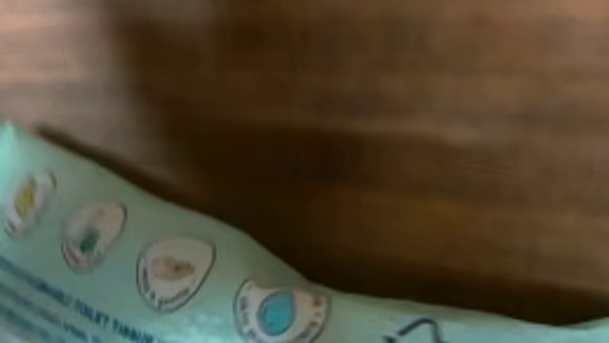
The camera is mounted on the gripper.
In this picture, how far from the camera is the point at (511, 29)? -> About 10.2 cm.
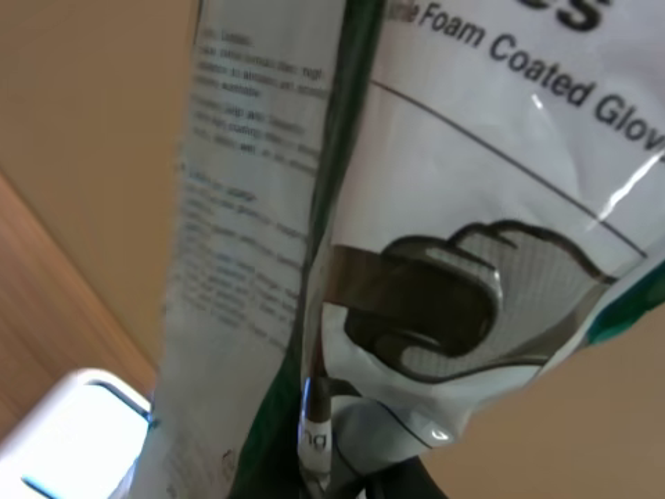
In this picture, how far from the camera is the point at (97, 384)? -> About 36.6 cm.
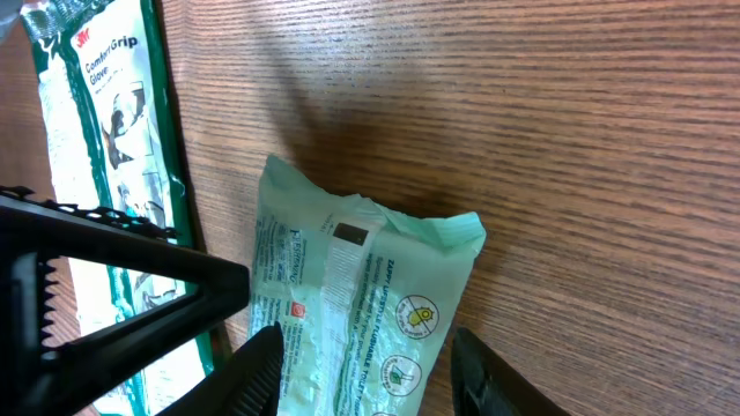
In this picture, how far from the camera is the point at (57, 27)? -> About 23.3 cm.
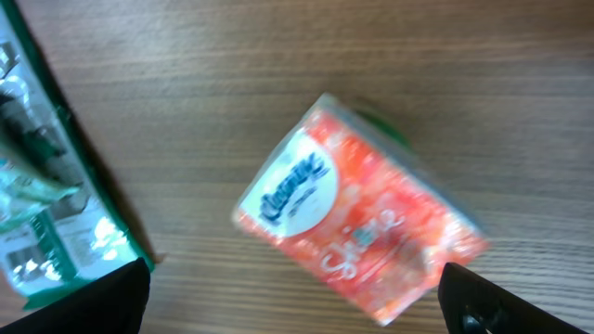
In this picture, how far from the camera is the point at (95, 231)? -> About 24.3 cm.
